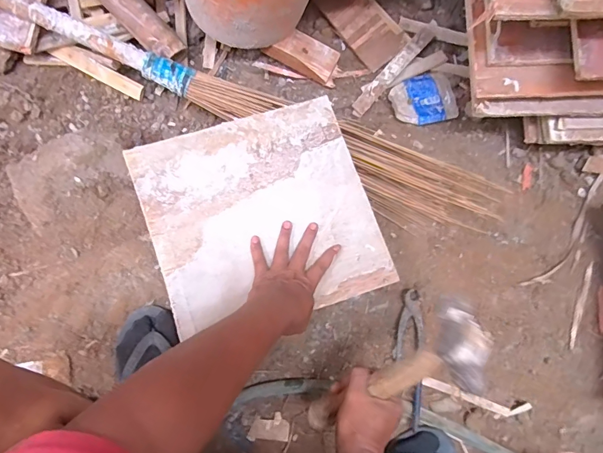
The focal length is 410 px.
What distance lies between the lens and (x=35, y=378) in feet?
1.054

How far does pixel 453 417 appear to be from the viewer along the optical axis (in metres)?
0.720

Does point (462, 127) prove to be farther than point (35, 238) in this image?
Yes

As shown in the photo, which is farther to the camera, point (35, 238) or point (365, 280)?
point (35, 238)

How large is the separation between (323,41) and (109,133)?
0.446 metres

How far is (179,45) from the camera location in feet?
2.392

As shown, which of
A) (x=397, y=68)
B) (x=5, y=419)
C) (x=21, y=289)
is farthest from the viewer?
(x=397, y=68)

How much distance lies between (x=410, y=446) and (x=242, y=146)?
0.553 m

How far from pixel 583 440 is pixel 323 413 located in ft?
1.638

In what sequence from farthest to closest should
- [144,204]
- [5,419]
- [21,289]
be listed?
[21,289], [144,204], [5,419]

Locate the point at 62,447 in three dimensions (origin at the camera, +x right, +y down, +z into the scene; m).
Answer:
(-0.143, 0.132, 0.238)

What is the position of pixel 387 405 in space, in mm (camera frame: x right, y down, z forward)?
(100, 210, 497)

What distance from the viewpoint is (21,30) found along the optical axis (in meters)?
0.705

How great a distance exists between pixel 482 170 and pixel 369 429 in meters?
0.495

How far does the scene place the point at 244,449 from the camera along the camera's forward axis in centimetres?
69.1

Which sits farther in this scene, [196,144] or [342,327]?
[342,327]

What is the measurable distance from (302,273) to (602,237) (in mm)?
554

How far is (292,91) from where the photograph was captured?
0.790 m

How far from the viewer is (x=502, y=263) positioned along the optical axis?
73.3 centimetres

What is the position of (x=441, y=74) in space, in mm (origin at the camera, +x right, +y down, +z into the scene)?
(259, -284, 797)

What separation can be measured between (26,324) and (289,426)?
48.4 cm

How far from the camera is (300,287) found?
0.547m

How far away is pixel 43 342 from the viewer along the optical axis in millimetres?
679
